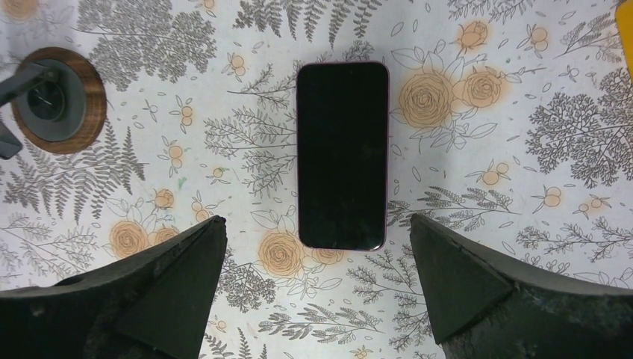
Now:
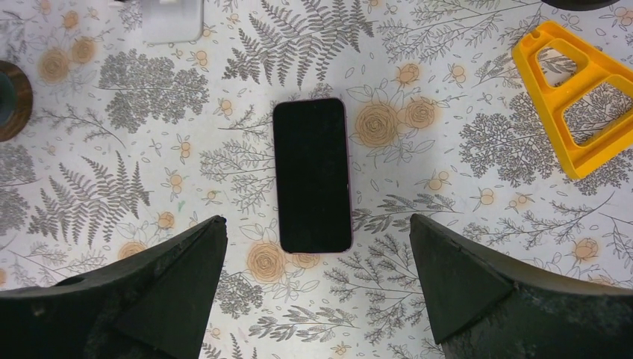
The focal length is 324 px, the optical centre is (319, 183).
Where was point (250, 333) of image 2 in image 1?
[260, 329]
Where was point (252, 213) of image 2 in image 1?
[266, 197]
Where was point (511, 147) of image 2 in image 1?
[593, 139]
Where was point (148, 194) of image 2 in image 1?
[142, 166]
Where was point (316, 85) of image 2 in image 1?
[353, 43]
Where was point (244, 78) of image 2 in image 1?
[261, 29]
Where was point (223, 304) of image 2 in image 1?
[230, 296]
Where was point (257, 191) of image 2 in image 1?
[274, 172]
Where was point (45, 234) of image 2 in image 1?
[25, 205]
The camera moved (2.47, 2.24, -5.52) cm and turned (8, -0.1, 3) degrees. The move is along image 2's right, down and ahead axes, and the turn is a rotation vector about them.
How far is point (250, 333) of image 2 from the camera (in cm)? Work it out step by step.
Same point in image 1: (260, 329)
Lens distortion: small
With the camera's turn undone = (260, 329) rotated by (-8, 0.1, -3) degrees = (266, 391)
Disparity in y = 391 - 333 = 58 px
Pixels from centre = 391 - 183 = 208 px
Depth = (focal length × move down - pixels from centre × move ahead) / disparity = (324 × 2.24 - 208 × (-5.52)) / 58 = (725.76 - (-1148.16)) / 58 = 1873.92 / 58 = 32.3 cm
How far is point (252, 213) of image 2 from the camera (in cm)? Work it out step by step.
Same point in image 1: (266, 197)
Lens distortion: small
With the camera's turn undone = (266, 197) rotated by (-8, 0.1, -3) degrees = (268, 246)
Disparity in y = 246 - 213 = 33 px
Pixels from centre = 246 - 183 = 63 px
Depth = (focal length × move down - pixels from centre × move ahead) / disparity = (324 × 2.24 - 63 × (-5.52)) / 33 = (725.76 - (-347.76)) / 33 = 1073.52 / 33 = 32.5 cm
